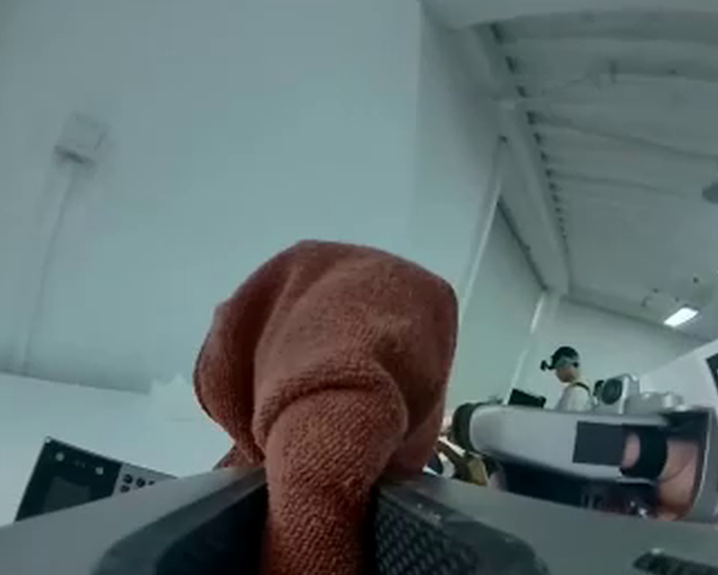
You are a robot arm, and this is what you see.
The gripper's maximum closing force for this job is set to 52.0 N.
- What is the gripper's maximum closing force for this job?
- The maximum closing force is 52.0 N.
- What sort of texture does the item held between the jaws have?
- Fuzzy, looped terry texture
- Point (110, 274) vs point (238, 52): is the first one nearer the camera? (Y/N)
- Y
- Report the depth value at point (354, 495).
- 7.4 cm
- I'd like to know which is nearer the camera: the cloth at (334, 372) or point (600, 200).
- the cloth at (334, 372)
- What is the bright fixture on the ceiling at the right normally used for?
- It is normally used to light up the room.
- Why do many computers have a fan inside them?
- The fan moves air through the computer to keep its parts from overheating.
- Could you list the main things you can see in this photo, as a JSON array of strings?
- ["reddish-brown cloth", "gripper jaws", "person wearing a dark cap", "ceiling light", "white walls", "dark panel with buttons"]
